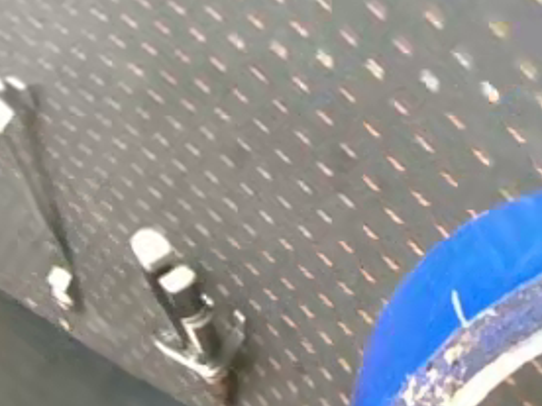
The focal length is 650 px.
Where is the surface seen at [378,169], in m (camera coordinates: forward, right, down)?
(0.279, 0.047, -0.015)

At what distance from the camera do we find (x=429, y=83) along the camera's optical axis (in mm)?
245

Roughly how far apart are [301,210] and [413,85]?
96 mm

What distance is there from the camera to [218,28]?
1.004 ft

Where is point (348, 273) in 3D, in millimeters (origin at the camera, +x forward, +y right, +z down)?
(317, 39, 35)

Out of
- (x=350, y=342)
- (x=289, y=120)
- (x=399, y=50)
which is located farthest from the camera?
(x=350, y=342)

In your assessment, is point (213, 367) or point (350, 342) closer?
point (350, 342)

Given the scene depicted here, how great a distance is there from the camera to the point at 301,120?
0.972 feet

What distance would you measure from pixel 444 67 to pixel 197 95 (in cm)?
14.0

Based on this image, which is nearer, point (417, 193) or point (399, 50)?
point (399, 50)

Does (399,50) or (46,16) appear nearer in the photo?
(399,50)

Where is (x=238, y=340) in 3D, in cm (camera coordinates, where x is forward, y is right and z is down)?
(40.8, -1.9, 8.6)

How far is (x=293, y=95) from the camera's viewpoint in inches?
11.56

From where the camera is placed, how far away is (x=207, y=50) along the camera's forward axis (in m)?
0.316

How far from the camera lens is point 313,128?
29.4 centimetres

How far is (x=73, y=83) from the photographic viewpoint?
400mm

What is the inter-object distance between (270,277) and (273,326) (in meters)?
0.035

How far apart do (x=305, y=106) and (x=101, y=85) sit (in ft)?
0.479

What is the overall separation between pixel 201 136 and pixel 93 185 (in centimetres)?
12.1

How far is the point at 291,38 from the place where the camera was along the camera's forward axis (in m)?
0.280

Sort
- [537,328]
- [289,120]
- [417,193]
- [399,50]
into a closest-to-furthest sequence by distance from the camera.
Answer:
[537,328] → [399,50] → [417,193] → [289,120]

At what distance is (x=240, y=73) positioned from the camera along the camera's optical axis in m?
0.308
